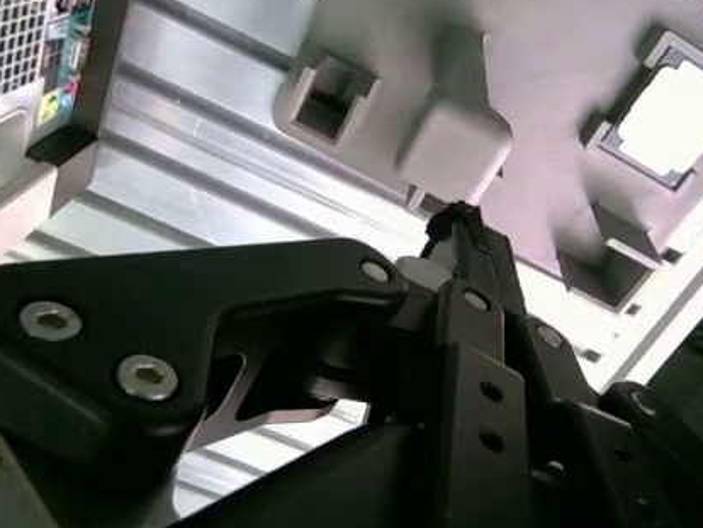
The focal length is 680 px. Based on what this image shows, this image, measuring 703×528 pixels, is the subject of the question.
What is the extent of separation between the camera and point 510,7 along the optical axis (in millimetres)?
310

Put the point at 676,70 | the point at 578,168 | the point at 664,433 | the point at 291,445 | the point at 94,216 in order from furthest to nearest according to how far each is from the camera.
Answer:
1. the point at 291,445
2. the point at 94,216
3. the point at 578,168
4. the point at 676,70
5. the point at 664,433

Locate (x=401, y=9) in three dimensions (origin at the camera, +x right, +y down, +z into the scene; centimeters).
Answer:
(2.4, -11.9, 31.8)

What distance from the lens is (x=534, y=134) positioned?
337 millimetres

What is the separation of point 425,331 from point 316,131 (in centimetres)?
21.3

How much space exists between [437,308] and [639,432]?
0.041m

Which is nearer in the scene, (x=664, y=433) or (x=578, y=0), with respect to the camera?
(x=664, y=433)

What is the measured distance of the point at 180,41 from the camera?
0.347 meters

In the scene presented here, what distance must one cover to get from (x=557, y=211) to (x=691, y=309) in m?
0.108

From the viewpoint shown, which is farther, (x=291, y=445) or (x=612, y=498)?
(x=291, y=445)

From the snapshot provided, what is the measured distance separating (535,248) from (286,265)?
0.283 metres

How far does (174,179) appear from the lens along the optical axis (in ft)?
1.260

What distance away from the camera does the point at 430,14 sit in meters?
0.317

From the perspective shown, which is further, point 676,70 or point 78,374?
point 676,70

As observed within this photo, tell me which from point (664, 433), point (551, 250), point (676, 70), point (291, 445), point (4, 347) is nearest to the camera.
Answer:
point (4, 347)

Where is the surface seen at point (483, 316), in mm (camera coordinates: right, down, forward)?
(23, 9, 117)

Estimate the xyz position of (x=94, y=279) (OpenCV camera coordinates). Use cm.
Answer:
(-3.2, 0.2, 8.9)

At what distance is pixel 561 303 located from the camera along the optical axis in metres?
0.389

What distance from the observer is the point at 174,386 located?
0.255ft

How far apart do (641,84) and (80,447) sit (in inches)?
12.41

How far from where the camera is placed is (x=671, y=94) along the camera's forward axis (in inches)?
11.88

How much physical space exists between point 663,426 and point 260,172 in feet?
0.970

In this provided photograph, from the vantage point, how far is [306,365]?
112 mm
